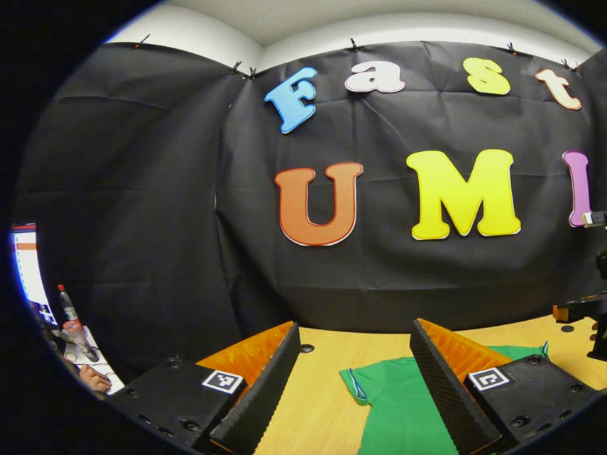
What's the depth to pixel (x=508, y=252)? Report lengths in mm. about 445 mm
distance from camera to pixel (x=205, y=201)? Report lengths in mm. about 805 mm
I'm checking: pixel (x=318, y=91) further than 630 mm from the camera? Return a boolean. true
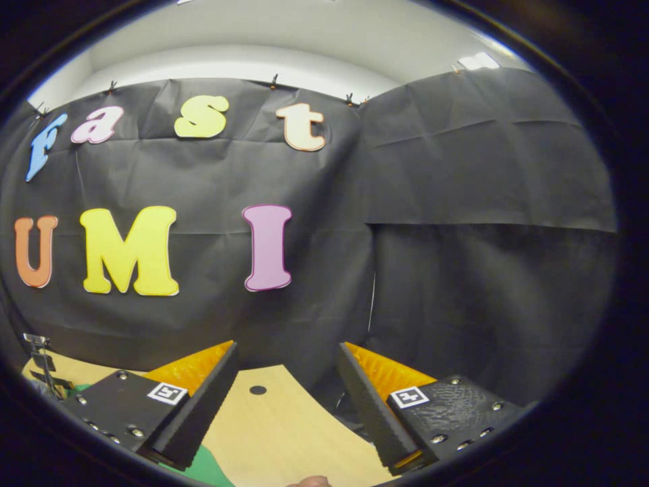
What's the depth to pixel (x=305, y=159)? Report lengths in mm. about 770 mm
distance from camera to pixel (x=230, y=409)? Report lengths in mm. about 385 mm
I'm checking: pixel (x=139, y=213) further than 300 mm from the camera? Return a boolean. true
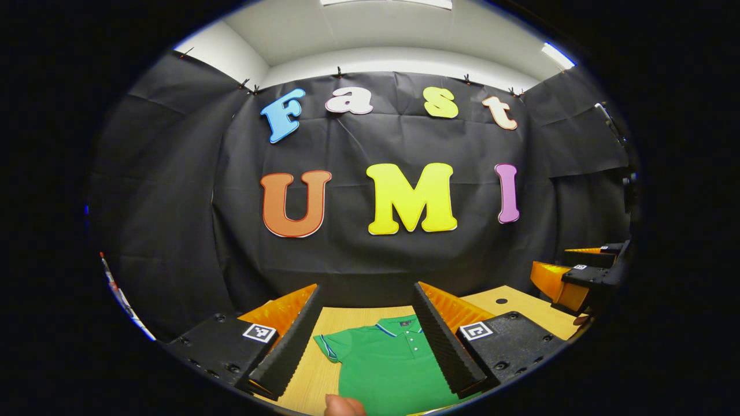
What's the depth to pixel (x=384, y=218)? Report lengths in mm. about 672 mm
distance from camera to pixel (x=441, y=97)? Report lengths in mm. about 755 mm
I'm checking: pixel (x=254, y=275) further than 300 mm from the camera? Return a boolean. true
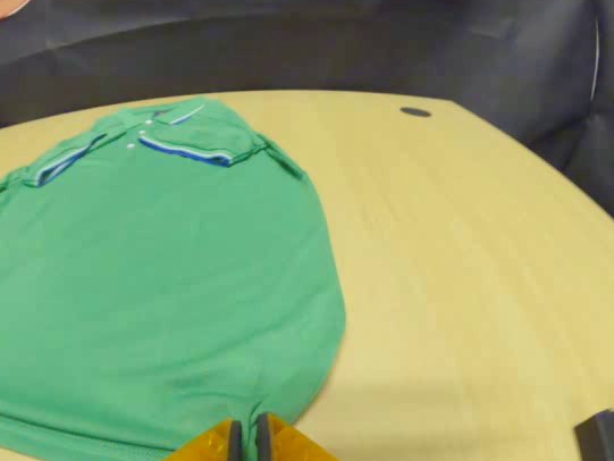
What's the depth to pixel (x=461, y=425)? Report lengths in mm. about 142 mm
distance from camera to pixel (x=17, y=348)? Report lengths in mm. about 154 mm
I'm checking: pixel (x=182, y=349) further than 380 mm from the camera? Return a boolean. false
